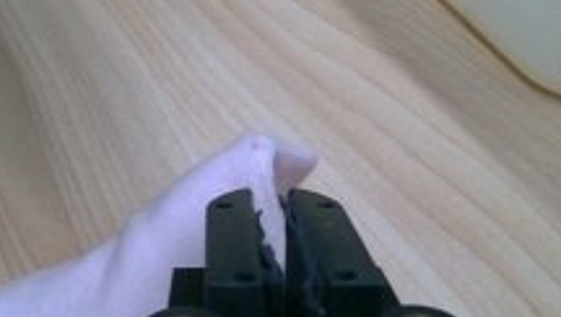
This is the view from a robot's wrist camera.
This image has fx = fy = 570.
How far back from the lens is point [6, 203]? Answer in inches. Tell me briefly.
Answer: I'd say 6 inches.
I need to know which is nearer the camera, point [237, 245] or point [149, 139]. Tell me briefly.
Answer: Should be point [237, 245].
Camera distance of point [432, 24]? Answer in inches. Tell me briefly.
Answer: Close to 9 inches.
